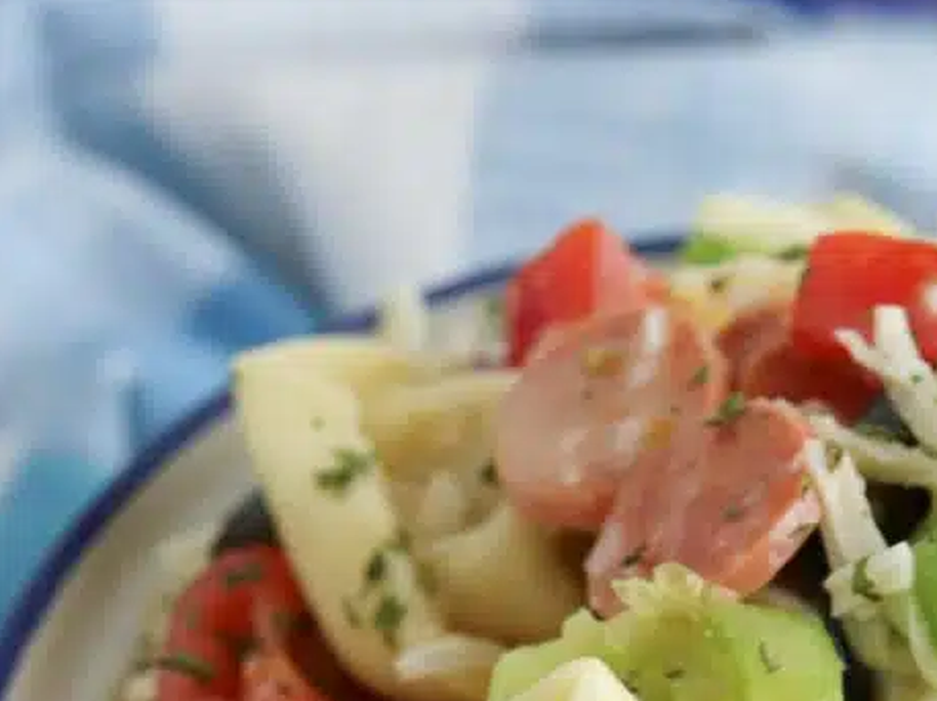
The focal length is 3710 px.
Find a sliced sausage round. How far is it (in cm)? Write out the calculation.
Location: (599, 408)
Endpoints: (509, 497), (689, 320)
Apparent size = sqrt((689 - 509)**2 + (497 - 320)**2) = 252 px
Physical size ~ 1.9 cm
Depth = focal length * physical size / apparent size = 3710 * 1.9 / 252 = 28.0 cm
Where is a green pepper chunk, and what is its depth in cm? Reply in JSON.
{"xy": [712, 675], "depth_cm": 25.2}
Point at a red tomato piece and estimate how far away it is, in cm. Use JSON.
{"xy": [933, 302], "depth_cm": 27.1}
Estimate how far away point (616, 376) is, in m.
0.273
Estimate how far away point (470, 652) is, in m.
0.274
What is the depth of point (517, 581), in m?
0.278
